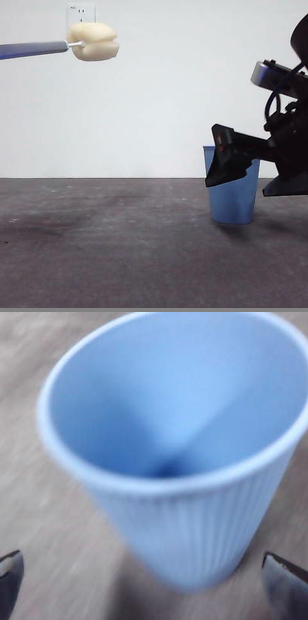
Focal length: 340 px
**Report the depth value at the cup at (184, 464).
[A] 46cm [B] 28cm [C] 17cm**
[C]

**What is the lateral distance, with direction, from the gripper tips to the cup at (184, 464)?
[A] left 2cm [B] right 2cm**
[B]

